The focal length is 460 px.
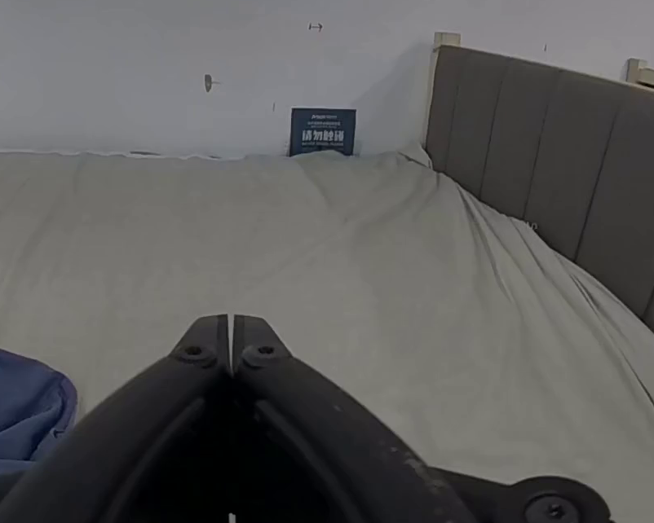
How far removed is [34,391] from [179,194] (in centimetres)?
54.0

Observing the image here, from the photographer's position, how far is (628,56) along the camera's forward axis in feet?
4.38

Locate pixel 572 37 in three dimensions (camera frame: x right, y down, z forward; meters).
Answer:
(0.819, -0.640, 1.248)

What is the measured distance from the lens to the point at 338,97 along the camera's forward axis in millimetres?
1172

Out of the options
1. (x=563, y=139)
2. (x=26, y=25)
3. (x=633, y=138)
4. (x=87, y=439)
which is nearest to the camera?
(x=87, y=439)

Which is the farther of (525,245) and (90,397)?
(525,245)

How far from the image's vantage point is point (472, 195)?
90.8cm

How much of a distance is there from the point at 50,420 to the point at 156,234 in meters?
0.39

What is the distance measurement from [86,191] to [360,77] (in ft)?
2.47

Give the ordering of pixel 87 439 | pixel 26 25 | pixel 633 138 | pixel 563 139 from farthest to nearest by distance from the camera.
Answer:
pixel 26 25, pixel 563 139, pixel 633 138, pixel 87 439

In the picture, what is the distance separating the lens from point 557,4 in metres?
1.18

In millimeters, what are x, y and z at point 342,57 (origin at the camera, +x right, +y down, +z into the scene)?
(51, -521, 1120)

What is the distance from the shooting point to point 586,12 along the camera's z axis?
1218mm

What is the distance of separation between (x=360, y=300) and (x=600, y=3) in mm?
1354

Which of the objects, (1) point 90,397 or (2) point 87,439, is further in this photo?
(1) point 90,397

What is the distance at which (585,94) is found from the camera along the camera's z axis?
609mm

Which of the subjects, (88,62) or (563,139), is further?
(88,62)

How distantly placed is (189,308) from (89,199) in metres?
0.39

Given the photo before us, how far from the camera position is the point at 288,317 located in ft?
1.86

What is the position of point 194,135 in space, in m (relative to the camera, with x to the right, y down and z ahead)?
(-0.343, -0.321, 1.135)

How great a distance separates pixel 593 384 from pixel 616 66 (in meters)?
1.35

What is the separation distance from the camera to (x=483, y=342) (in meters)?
0.55

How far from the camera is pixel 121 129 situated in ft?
3.55
